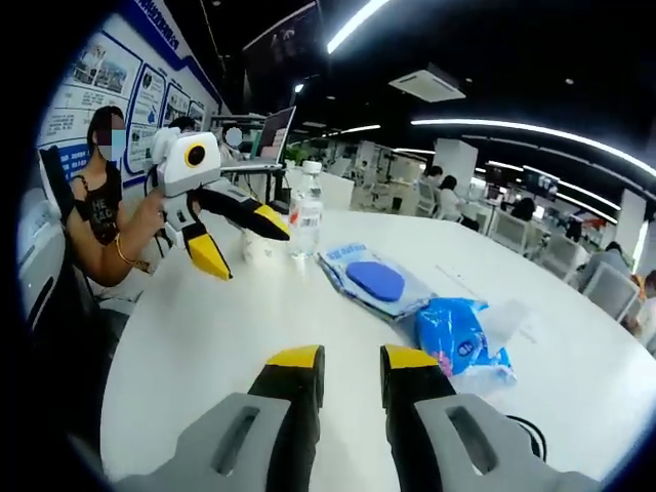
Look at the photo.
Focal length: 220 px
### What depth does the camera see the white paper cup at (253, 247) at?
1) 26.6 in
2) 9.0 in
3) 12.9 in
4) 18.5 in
3) 12.9 in

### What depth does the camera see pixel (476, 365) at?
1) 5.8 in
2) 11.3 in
1) 5.8 in

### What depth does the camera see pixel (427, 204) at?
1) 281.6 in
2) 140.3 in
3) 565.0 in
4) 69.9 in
2) 140.3 in

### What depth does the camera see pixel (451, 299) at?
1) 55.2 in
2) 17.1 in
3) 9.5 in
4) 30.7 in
3) 9.5 in

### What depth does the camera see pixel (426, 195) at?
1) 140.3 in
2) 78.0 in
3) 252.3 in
1) 140.3 in

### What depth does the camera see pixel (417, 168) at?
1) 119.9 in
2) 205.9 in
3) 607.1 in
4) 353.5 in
2) 205.9 in

